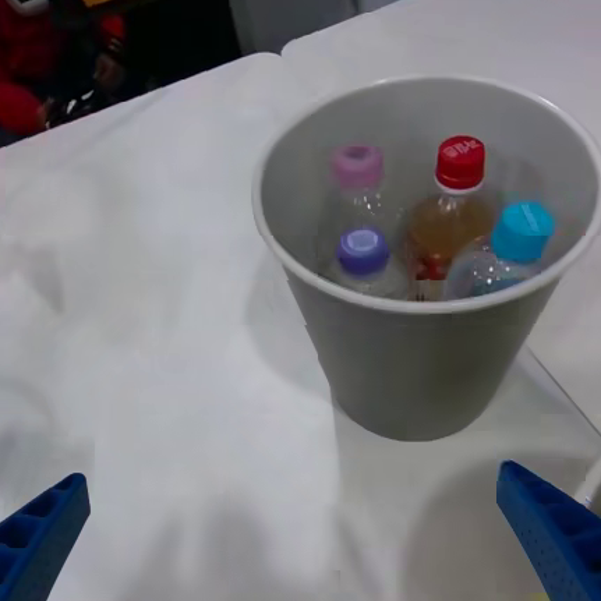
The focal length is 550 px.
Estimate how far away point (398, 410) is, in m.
0.412
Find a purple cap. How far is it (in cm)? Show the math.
Location: (359, 251)
Edges: (337, 256), (388, 247)
Size in the image = sqrt((388 - 337)**2 + (256 - 247)**2) = 52 px
True size ~ 3.1 cm
Depth = focal length * true size / size in the image = 550 * 3.1 / 52 = 32.8 cm
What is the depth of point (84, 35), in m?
1.772
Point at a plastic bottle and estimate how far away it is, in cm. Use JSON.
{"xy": [518, 246], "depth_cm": 30.6}
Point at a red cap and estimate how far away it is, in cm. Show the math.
Location: (456, 162)
Edges: (457, 190), (463, 136)
Size in the image = sqrt((463 - 457)**2 + (190 - 136)**2) = 54 px
True size ~ 3.5 cm
Depth = focal length * true size / size in the image = 550 * 3.5 / 54 = 35.6 cm
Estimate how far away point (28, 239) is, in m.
0.697
